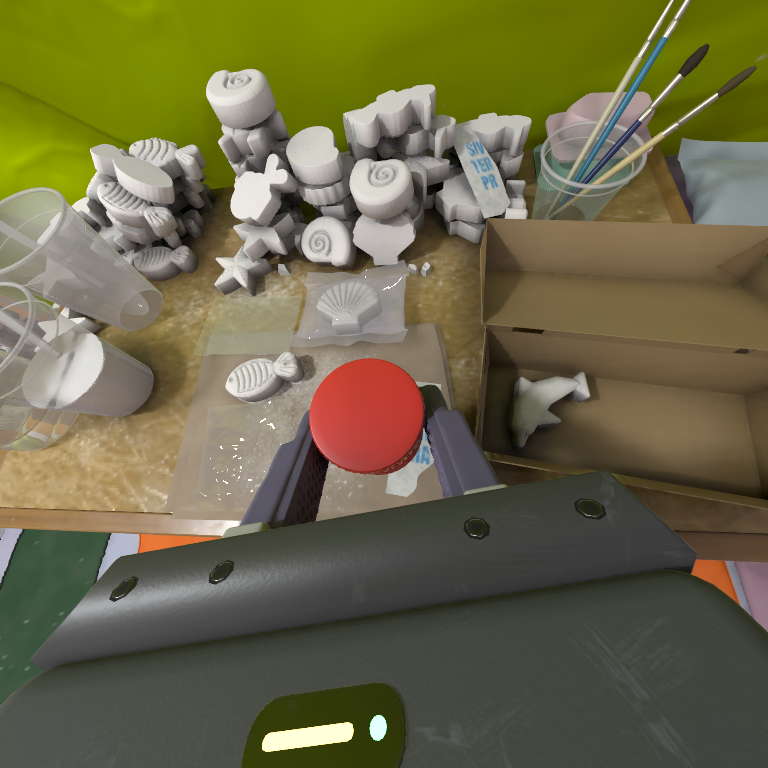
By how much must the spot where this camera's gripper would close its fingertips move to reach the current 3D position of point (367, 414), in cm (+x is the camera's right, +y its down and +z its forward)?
(-0.2, -0.3, -3.4)

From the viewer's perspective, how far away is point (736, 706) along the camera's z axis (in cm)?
3.0

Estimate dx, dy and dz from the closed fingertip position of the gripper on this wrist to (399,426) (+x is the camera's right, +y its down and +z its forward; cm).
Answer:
(1.1, 0.1, -3.7)

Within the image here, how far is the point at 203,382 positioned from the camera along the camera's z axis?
0.280 meters

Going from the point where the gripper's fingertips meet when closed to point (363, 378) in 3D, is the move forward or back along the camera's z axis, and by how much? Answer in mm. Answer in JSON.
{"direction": "back", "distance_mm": 29}

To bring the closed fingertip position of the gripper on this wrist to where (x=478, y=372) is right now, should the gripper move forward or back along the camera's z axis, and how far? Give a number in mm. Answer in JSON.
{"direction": "forward", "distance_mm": 97}

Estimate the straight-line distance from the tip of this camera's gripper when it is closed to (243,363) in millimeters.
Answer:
161

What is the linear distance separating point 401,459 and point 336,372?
46 millimetres

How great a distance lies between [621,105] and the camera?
22.7 cm

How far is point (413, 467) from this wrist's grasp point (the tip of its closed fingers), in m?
0.093

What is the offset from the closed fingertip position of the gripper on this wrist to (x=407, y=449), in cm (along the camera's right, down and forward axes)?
(1.4, 1.0, -4.1)

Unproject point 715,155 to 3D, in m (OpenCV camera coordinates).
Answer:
(0.352, -0.242, 0.310)

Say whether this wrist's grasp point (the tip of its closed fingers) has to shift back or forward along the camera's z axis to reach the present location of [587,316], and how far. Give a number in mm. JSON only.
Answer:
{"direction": "forward", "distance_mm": 62}

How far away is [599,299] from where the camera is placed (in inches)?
9.10

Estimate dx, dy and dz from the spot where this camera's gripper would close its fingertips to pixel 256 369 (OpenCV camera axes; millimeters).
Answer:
(-105, -28, 100)

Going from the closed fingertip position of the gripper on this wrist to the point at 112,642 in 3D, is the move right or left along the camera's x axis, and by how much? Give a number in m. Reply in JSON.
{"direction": "left", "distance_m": 0.041}

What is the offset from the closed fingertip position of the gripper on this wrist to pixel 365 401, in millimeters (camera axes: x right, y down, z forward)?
(-3, -8, -32)

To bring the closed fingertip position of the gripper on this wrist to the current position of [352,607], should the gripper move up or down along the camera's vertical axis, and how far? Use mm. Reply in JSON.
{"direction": "down", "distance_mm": 20}

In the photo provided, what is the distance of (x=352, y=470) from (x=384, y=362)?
46 mm

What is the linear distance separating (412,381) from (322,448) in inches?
1.77
